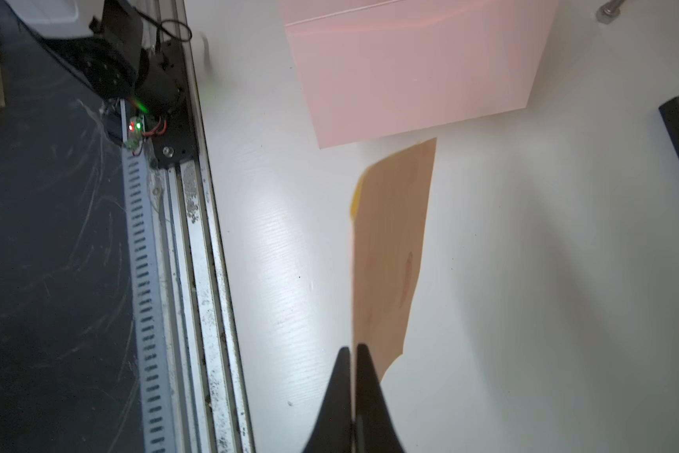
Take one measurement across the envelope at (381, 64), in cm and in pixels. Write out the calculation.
Real size ~ 22.5 cm
Edges: (296, 64), (538, 64)
Size in pixels = 538 - 296 = 242 px
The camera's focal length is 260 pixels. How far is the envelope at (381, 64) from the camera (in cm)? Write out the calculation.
Distance = focal length * real size / size in pixels = 260 * 22.5 / 242 = 24.2 cm
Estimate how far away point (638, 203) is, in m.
0.297
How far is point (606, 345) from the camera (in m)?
0.275
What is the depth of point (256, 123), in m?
0.383
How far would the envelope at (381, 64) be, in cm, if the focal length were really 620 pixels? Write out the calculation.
Distance = focal length * real size / size in pixels = 620 * 22.5 / 242 = 57.6 cm
